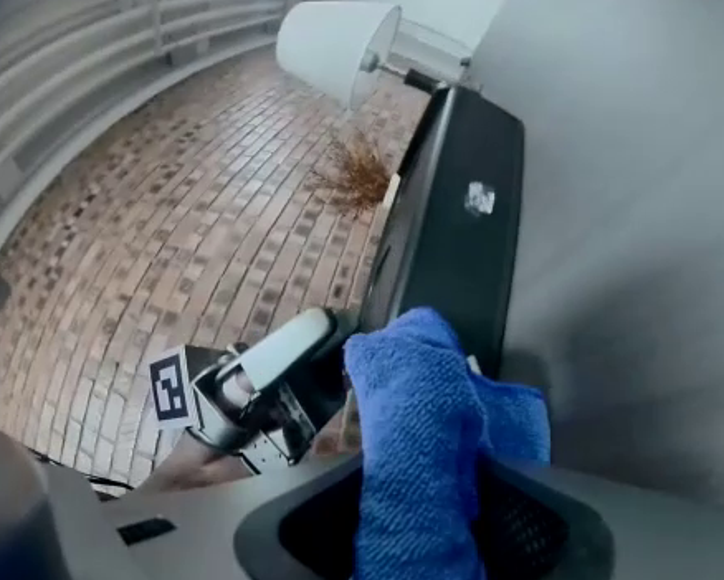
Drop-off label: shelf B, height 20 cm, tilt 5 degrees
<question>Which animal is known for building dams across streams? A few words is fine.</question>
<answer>The beaver</answer>
<question>What's the distance from my viewpoint to the spot at [552, 494] (cm)? Use a full sentence.</question>
<answer>From the lens, the spot at [552, 494] is about 4.4 centimeters away.</answer>
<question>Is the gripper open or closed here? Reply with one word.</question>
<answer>Closed</answer>
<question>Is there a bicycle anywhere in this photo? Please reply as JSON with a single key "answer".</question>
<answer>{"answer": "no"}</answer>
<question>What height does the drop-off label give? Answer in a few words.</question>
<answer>20 cm</answer>
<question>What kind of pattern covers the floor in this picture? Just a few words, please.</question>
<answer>Rectangular bricks in rows</answer>
